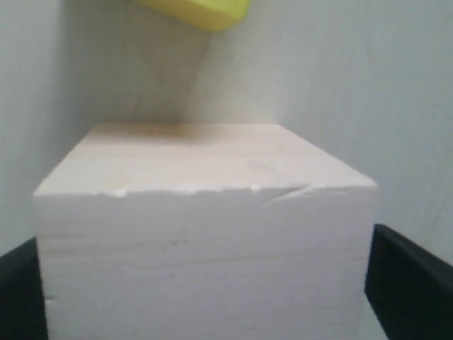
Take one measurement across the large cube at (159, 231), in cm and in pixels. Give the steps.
Physical span ≈ 7.9 cm
Edge pixels: (37, 231), (371, 231)
Span in the image = 371 − 37 = 334 px
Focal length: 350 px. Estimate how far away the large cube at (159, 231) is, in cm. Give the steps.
Depth = focal length × physical span / span in the image = 350 × 7.9 / 334 = 8.3 cm
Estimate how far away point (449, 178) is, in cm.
18.6
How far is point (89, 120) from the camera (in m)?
0.147
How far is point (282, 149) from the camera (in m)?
0.116
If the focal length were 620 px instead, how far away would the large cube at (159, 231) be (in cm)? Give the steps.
Depth = focal length × physical span / span in the image = 620 × 7.9 / 334 = 14.7 cm
